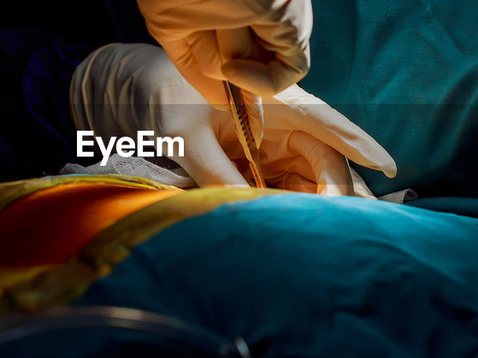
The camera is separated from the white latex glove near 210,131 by 50.8 centimeters.
